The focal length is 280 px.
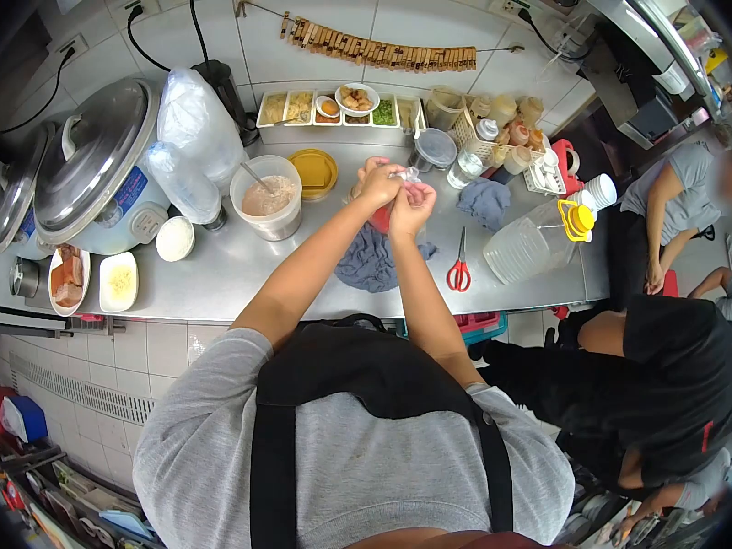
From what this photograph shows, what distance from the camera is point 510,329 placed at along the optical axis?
4.925 feet

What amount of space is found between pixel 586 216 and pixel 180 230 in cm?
84.5

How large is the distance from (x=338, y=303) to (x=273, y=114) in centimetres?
50.6

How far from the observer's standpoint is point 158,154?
32.6cm

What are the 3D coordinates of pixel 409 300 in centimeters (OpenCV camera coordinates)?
(7.0, 4.2, 44.8)

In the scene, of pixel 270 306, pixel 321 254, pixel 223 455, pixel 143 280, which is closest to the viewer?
pixel 223 455

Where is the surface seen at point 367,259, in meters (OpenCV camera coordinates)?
(0.003, -0.034, 0.630)

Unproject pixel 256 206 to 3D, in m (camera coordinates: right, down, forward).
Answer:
(-0.234, -0.146, 0.560)

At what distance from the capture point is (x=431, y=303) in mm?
429

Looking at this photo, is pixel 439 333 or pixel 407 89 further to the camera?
pixel 407 89

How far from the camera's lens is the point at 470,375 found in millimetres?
339

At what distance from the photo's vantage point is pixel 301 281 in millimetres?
371

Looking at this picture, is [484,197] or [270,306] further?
[484,197]

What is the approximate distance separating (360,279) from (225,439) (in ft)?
1.586

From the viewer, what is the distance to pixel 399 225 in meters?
0.477

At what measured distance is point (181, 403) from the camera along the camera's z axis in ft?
0.531

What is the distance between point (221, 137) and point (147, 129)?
0.167m

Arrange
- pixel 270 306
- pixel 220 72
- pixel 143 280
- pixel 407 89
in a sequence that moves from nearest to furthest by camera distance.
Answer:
pixel 270 306
pixel 220 72
pixel 143 280
pixel 407 89

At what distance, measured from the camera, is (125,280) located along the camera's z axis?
52.9 cm

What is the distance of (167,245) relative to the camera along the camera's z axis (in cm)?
52.3

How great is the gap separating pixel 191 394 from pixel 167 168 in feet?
1.173

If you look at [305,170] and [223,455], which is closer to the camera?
[223,455]

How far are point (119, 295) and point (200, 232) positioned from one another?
290mm
